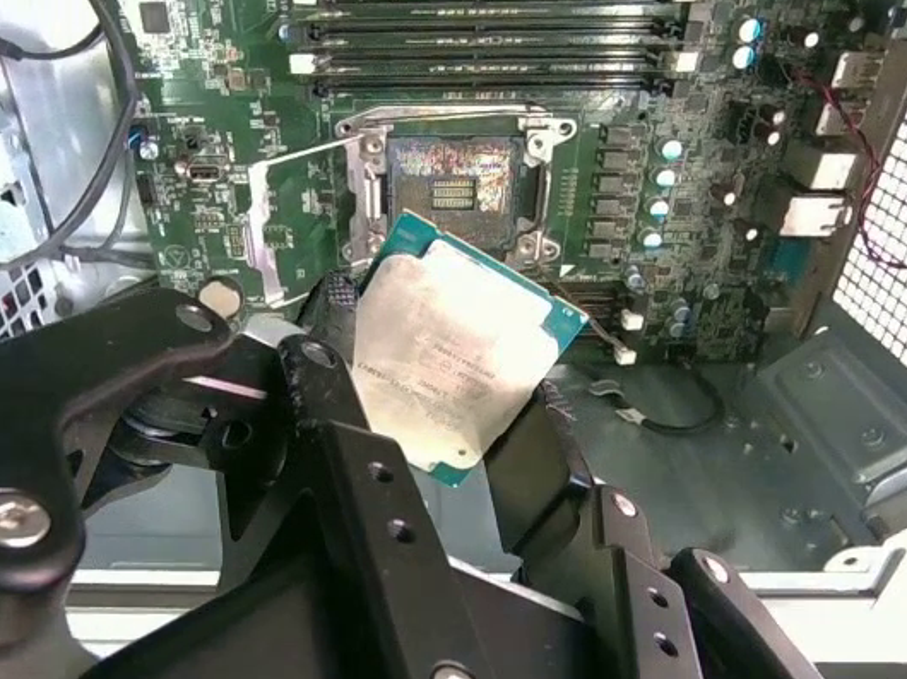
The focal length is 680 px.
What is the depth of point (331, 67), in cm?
27.4
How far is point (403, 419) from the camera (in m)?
0.15
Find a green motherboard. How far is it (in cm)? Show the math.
Position in the image: (601, 141)
Endpoints: (137, 177), (805, 177)
Size in pixels = 805 − 137 = 668 px
Actual size ≈ 28.7 cm
Distance = focal length × actual size ÷ size in pixels = 680 × 28.7 ÷ 668 = 29.2 cm
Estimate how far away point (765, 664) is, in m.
0.09
